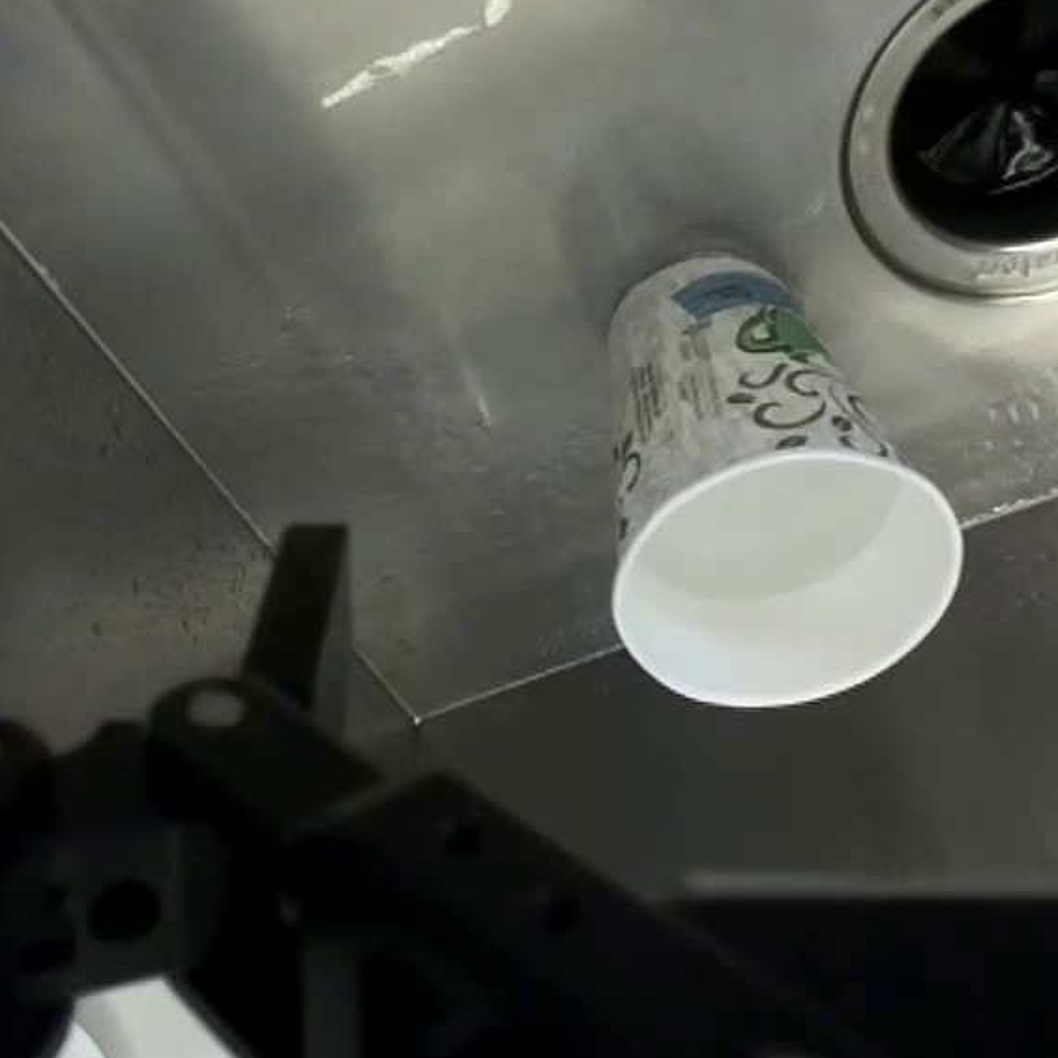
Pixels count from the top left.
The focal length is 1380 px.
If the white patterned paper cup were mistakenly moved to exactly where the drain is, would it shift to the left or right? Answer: right
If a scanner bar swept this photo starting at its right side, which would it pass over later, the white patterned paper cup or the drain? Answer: the white patterned paper cup
